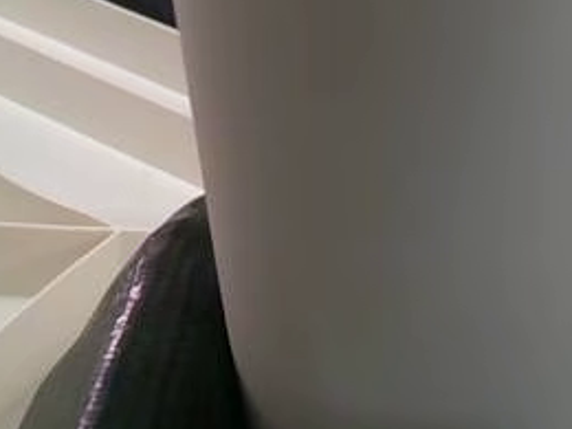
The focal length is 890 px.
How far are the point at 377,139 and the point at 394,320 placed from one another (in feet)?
0.038

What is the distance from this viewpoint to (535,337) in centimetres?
5.5

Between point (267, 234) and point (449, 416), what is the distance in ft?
0.054

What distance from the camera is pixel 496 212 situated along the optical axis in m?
0.052

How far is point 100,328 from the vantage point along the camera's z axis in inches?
2.65

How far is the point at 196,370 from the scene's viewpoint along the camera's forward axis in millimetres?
63

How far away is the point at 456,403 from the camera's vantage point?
2.25 inches

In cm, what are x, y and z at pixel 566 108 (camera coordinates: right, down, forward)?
(1.6, -0.6, 5.0)

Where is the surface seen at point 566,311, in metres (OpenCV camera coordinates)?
(0.017, 0.006, 0.054)

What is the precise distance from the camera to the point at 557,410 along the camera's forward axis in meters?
0.057

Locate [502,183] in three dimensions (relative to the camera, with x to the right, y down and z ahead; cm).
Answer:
(1.3, -0.2, 5.1)

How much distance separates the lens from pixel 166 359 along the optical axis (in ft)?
0.205

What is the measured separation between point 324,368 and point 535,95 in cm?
2.3

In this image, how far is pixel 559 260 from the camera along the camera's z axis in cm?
5.3

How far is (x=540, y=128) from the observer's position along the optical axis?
50 millimetres
